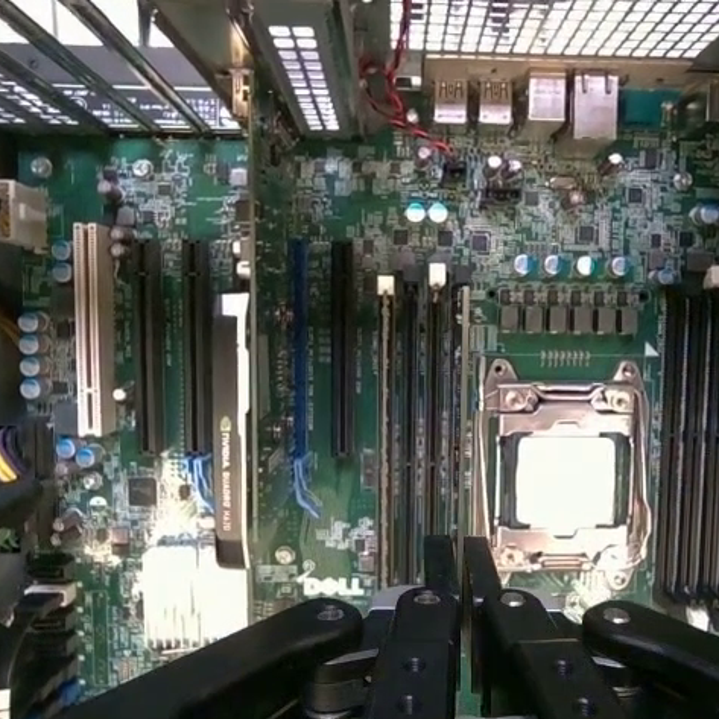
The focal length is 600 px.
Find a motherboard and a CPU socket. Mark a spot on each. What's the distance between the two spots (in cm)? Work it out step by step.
Motherboard: at (497, 335), depth: about 25.7 cm
CPU socket: at (561, 471), depth: about 25.6 cm
Gap in the image plane: about 6.5 cm
Depth gap = 25.7 - 25.6 = 0.1 cm
Total distance = sqrt(gap in the image plane^2 + depth gap^2) = sqrt(6.5^2 + 0.1^2) = 6.5 cm
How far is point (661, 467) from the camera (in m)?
0.262
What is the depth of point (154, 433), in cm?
24.6
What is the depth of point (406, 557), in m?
0.259
